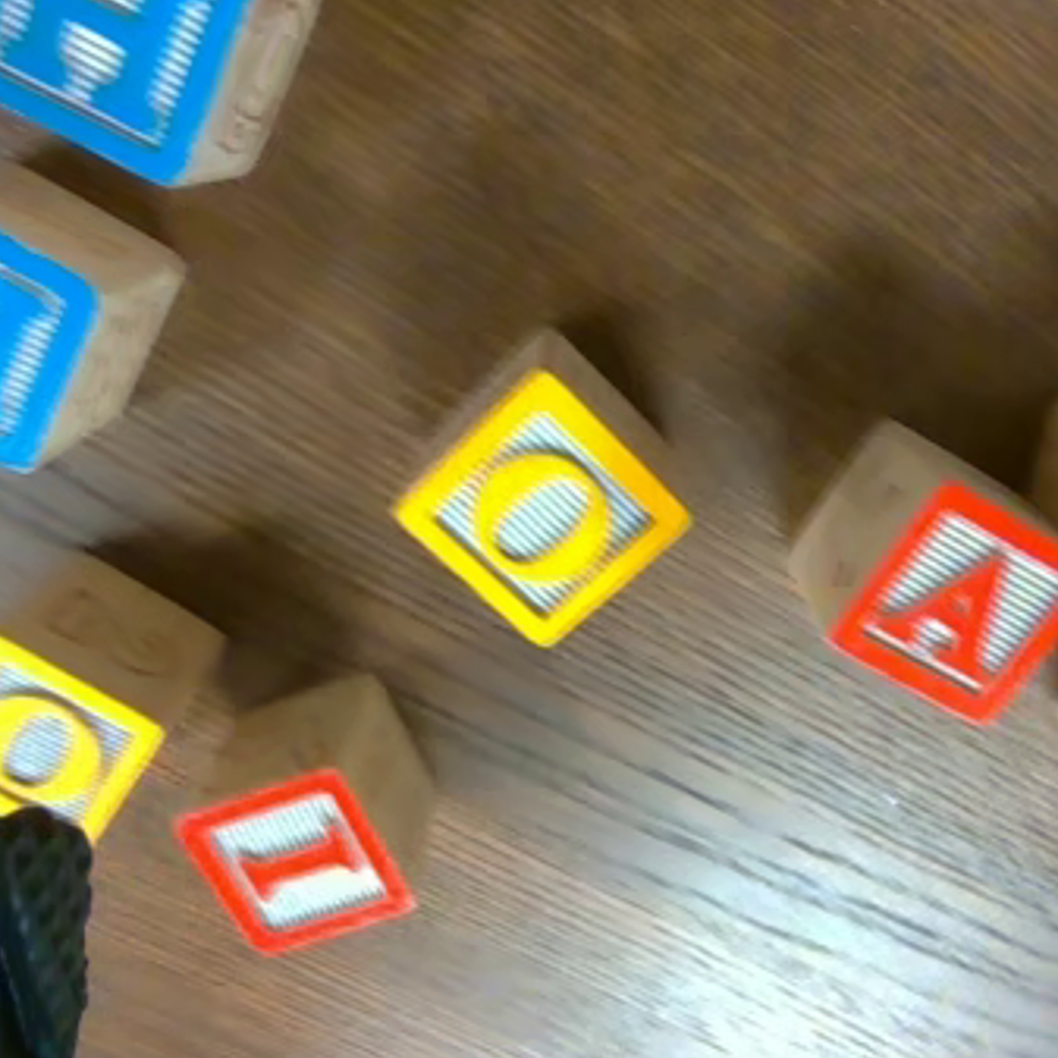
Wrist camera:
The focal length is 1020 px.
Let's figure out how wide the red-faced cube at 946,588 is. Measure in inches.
~1.6 in.
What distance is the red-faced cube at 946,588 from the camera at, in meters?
~0.145 m.
